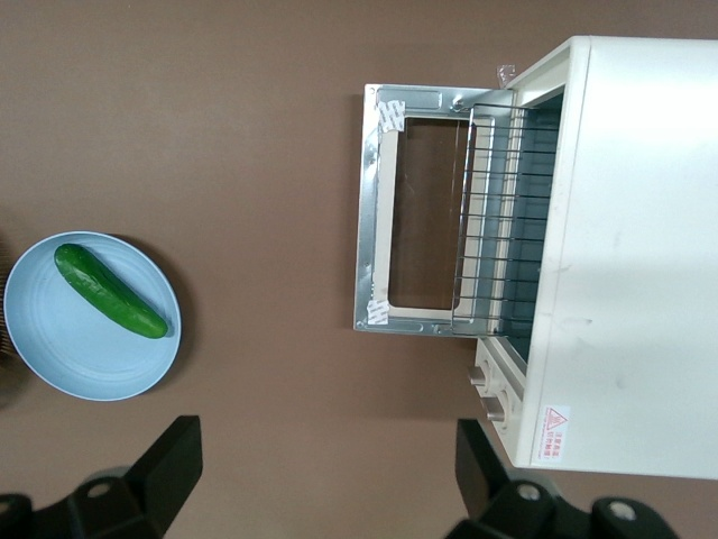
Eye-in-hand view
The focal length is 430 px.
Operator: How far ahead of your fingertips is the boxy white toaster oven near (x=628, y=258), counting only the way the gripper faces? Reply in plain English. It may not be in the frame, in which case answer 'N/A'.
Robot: Counting only the direction the gripper points, the boxy white toaster oven near (x=628, y=258) is ahead of the jaw tips by 19.2 cm.
